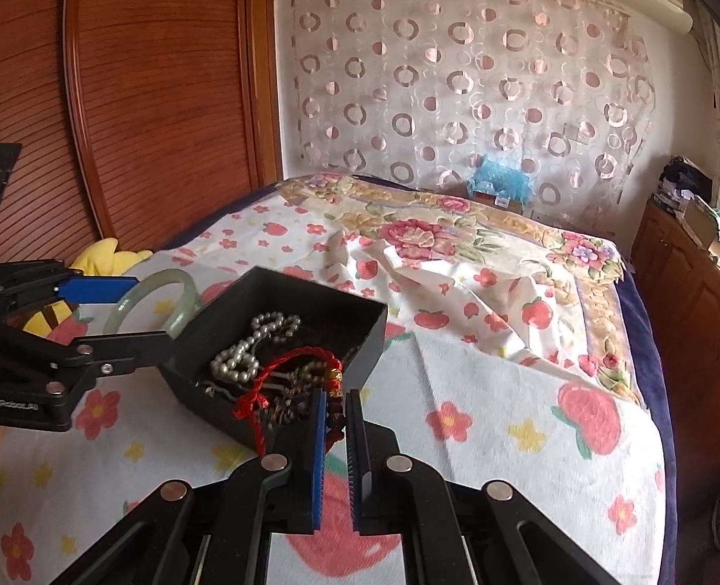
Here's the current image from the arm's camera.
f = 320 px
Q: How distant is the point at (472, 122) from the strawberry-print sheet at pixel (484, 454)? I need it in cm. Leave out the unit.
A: 189.8
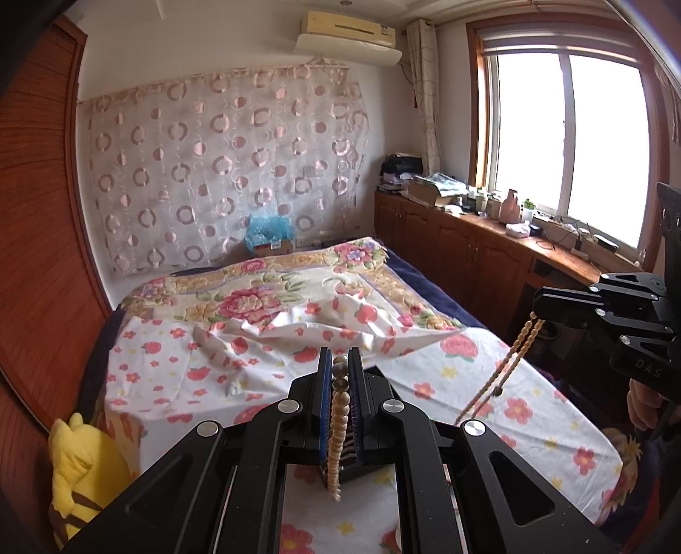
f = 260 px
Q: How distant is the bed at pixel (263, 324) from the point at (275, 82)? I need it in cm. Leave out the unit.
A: 174.4
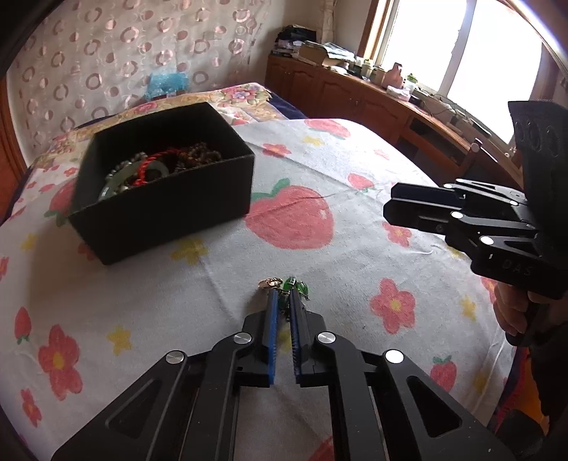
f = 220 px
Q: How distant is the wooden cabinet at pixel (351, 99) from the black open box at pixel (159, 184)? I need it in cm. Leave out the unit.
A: 150.1
